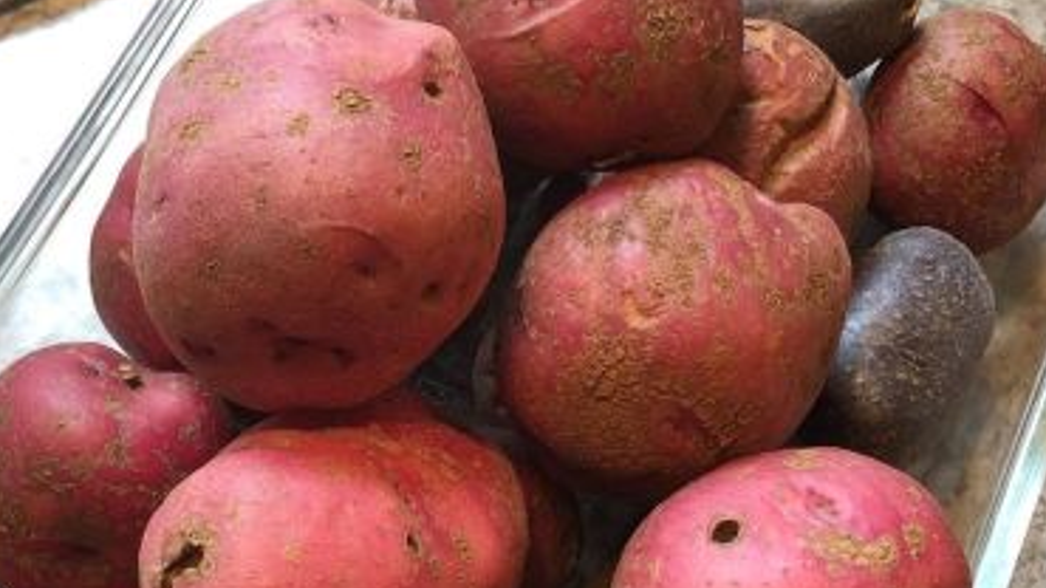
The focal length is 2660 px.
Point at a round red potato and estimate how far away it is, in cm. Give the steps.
Pixel: (315, 202)
Opposite edges: (269, 408), (360, 4)
Size in the image = √((360 − 269)² + (408 − 4)²) = 414 px
Real size ≈ 8.0 cm
Distance from the camera = focal length × real size ÷ size in the image = 2660 × 8.0 ÷ 414 = 51.4 cm
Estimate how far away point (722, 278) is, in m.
0.533
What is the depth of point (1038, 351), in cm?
62.8
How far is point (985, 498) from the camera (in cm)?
60.6
